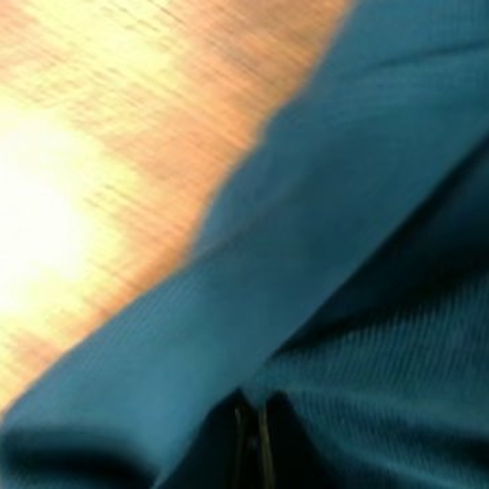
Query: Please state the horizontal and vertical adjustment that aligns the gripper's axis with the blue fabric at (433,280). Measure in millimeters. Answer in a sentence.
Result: To center the blue fabric at (433,280) on the tool axis, the gripper moves 40 mm right and 22 mm up.
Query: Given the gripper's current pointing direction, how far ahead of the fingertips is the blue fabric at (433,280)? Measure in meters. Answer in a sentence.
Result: Projected onto the approach axis, the distance from the fingertips to the blue fabric at (433,280) comes to 0.015 m.
